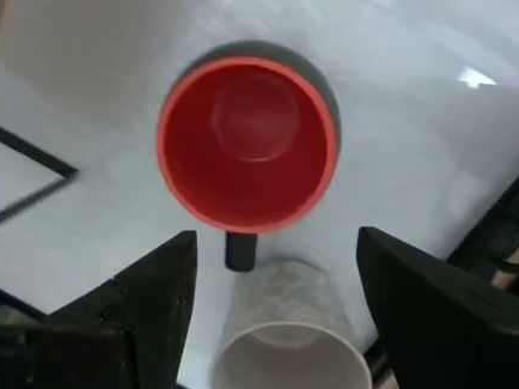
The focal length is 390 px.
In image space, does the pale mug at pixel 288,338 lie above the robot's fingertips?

no

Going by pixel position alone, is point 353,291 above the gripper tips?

no

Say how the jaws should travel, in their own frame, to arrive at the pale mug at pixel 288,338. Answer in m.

right: 0.031 meters, down: 0.174 meters, forward: 0.149 meters

